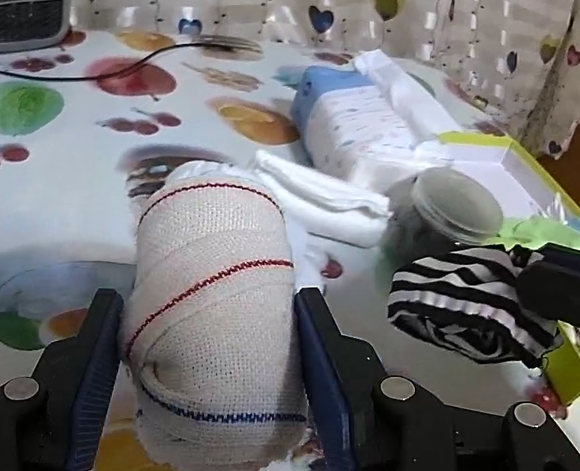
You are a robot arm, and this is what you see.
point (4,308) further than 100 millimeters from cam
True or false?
true
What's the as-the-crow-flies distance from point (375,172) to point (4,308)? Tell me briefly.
Roughly 253 millimeters in a straight line.
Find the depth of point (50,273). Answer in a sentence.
Point (50,273) sits about 240 millimeters away.
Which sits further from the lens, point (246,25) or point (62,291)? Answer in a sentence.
It would be point (246,25).
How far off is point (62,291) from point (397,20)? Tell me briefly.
~746 millimeters
